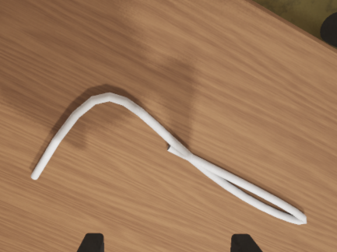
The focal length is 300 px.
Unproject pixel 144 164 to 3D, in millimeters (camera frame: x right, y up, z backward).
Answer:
(-20, -32, -244)

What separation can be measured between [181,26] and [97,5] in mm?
55

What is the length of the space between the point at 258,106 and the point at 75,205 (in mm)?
178

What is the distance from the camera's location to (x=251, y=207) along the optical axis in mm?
263

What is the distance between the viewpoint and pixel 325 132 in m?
0.23

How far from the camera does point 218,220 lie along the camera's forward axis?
271 mm

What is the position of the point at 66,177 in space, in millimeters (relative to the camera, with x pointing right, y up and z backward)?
(-89, -44, -252)

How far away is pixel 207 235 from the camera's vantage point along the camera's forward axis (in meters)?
0.28

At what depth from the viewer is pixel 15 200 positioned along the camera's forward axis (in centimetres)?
26.5

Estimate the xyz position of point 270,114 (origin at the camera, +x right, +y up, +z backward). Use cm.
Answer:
(7.2, 0.8, -22.3)

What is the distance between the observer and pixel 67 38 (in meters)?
0.20

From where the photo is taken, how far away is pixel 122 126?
0.751 ft

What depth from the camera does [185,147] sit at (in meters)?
0.23

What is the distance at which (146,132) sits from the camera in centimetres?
23.1
